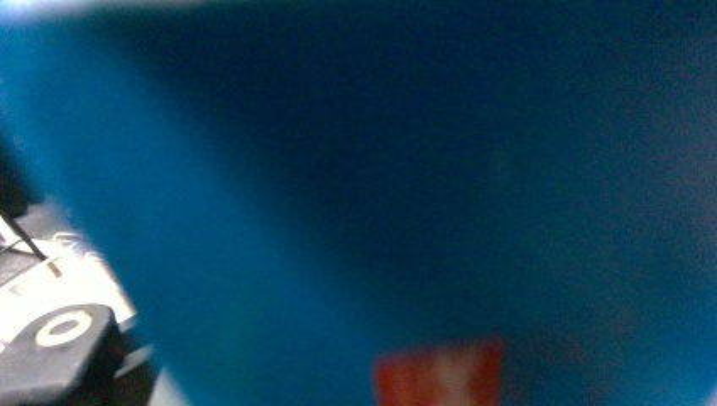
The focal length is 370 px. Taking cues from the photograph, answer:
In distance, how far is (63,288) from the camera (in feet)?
1.005

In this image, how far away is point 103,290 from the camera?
29.8 cm

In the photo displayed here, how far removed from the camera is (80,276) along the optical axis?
0.993ft

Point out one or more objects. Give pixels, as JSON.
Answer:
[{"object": "blue cover", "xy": [423, 170]}]
